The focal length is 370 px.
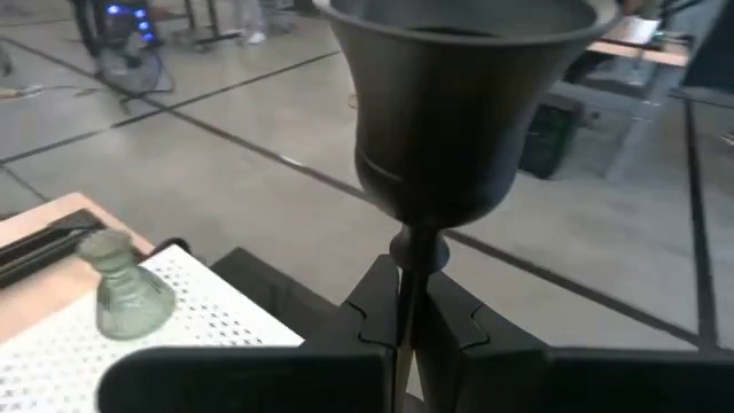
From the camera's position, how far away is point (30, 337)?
335mm

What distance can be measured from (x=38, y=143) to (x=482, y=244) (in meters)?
2.890

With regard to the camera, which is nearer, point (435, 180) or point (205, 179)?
point (435, 180)

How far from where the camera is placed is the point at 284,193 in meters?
2.247

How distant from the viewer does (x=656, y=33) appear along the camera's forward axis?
2059 millimetres

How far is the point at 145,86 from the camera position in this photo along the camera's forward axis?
3209 mm

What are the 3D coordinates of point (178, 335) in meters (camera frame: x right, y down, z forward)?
(-0.178, 0.121, 0.348)

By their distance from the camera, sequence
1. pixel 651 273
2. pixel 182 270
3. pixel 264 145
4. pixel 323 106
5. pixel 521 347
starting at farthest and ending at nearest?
pixel 323 106
pixel 264 145
pixel 651 273
pixel 182 270
pixel 521 347

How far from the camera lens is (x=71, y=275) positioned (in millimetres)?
585

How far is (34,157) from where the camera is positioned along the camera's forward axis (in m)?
2.336

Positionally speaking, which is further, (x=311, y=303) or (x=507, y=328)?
(x=311, y=303)

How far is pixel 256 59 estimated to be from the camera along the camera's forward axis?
13.790 feet

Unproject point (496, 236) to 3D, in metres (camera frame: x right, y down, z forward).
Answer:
(0.703, 0.166, 2.057)

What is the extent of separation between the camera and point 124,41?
3.071 m

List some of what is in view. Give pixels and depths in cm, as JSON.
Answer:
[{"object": "black holder", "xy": [447, 127], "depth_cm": 6.1}, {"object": "flared cup", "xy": [453, 96], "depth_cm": 5.7}]

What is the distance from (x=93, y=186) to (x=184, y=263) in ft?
7.288

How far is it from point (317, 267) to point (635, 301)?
60.14 inches

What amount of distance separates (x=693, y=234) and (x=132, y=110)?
156.80 inches
